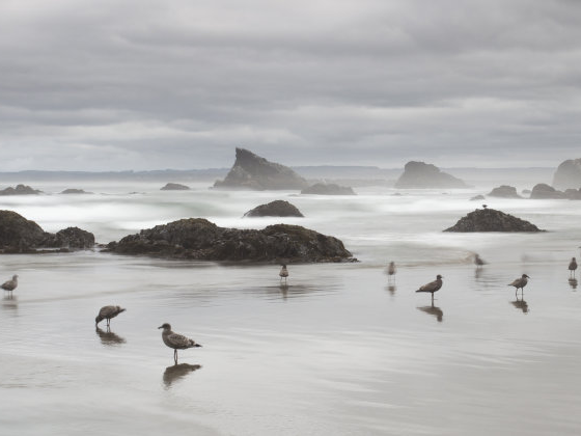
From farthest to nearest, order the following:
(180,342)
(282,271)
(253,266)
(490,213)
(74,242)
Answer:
(490,213)
(74,242)
(253,266)
(282,271)
(180,342)

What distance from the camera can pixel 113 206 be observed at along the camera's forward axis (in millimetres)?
72482

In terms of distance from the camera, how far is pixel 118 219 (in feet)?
199

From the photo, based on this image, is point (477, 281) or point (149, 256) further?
point (149, 256)

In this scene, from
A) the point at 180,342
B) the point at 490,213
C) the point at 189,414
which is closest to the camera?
the point at 189,414

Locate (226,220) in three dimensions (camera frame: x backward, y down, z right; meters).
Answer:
(-58.66, 0.19, -4.71)

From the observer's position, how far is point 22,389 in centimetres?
1019

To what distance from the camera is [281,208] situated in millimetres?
52724

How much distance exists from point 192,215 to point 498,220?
110 ft

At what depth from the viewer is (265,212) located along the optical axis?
53.9 meters

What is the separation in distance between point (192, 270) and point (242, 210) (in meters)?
45.4

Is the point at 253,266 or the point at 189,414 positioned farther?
the point at 253,266

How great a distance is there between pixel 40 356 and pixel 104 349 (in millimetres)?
1033

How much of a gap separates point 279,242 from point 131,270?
5.45 meters

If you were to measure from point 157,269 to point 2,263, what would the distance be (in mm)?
6102

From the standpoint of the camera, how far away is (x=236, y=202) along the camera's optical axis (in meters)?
79.2

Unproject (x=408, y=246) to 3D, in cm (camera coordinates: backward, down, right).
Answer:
(-3662, 132, 544)

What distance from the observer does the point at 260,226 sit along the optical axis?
49701mm

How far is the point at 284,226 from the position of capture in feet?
96.3

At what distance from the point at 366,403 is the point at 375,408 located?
8.3 inches

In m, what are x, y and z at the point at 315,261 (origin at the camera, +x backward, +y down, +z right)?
(-27.56, 1.50, 0.88)

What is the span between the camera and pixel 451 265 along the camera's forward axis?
27183 millimetres

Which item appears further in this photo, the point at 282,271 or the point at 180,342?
the point at 282,271
